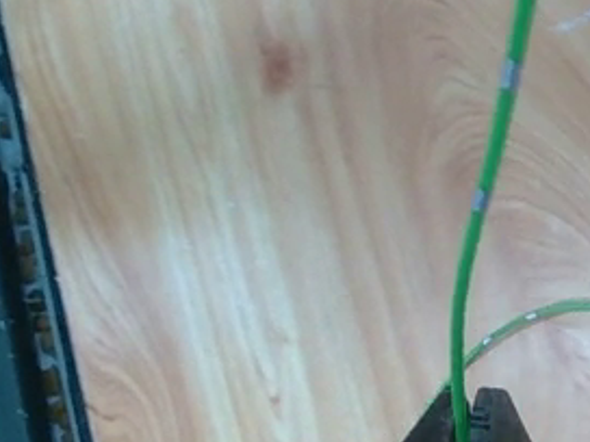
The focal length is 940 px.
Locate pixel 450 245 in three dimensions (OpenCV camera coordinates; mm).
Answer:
(42, 7, 248)

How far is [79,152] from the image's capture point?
357mm

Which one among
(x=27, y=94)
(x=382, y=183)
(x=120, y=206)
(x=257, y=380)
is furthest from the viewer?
(x=27, y=94)

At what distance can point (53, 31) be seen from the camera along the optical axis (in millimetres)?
376

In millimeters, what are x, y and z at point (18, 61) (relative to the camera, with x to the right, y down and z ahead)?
(-100, -59, 388)

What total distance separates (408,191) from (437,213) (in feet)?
0.038

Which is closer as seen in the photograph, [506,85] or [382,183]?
[506,85]

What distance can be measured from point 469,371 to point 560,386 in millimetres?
26

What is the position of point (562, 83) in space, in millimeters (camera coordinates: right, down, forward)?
(68, -35, 232)

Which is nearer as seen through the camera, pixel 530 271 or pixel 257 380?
pixel 530 271

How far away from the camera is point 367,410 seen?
0.847ft

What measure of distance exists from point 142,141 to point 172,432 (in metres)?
0.098

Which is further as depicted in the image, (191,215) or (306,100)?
(191,215)

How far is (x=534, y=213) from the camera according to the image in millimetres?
232

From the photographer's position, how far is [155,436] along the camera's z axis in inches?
12.28

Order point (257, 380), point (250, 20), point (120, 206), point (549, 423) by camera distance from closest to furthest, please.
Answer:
point (549, 423)
point (257, 380)
point (250, 20)
point (120, 206)

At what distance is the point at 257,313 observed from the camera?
290mm

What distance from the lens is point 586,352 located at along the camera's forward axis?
217 mm

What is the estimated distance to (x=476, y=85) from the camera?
0.249 metres

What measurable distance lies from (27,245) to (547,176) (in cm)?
21.7

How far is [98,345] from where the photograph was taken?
1.101 ft

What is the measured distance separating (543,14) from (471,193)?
0.050 meters
